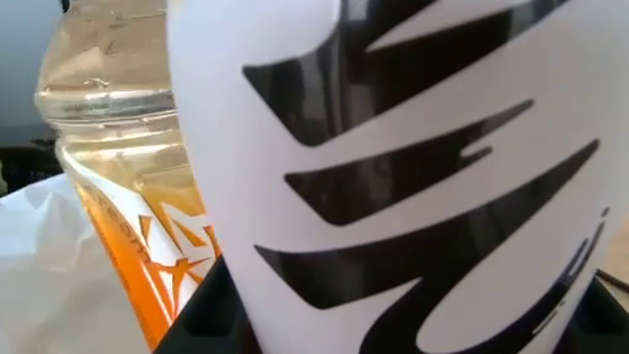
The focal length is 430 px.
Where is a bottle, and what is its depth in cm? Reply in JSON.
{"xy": [433, 116], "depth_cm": 4.6}
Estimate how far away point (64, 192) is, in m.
0.179
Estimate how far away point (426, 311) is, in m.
0.061
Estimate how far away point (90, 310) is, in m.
0.177
